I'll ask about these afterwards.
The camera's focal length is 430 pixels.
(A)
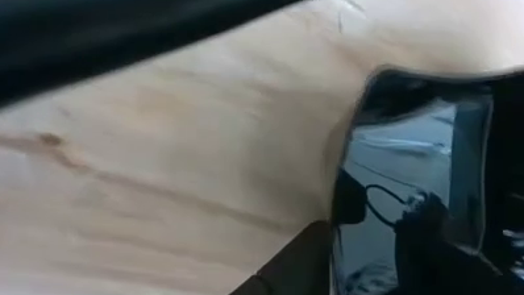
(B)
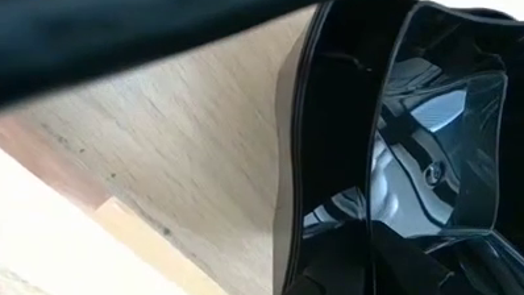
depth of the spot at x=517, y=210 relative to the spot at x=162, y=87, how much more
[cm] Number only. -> 5.9
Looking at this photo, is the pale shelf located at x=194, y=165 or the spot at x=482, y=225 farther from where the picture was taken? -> spot at x=482, y=225
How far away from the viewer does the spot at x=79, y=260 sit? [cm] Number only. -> 25.7
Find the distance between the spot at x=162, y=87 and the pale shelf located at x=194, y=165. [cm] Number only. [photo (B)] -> 2.2
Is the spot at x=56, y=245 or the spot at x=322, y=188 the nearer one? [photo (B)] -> spot at x=322, y=188
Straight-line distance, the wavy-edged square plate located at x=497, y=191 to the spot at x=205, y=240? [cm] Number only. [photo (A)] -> 7.8
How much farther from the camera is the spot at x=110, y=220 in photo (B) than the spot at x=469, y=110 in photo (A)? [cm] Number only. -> 15.7
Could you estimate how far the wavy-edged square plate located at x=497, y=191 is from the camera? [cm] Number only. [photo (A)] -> 10.9
